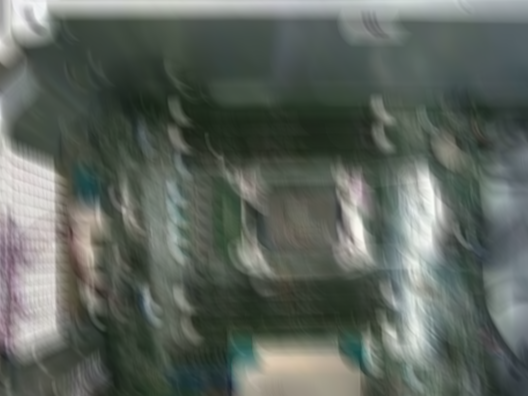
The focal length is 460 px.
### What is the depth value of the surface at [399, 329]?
33.9 cm.

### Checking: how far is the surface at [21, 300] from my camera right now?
24.6 cm.

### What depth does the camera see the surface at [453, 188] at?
35.3 cm.

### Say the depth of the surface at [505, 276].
35.9 cm.

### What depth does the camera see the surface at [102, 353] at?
31.6 cm.

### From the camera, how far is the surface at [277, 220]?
34.4 cm.

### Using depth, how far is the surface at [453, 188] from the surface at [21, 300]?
30.5 cm.

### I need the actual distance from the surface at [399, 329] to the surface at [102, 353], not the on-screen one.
21.8 cm.

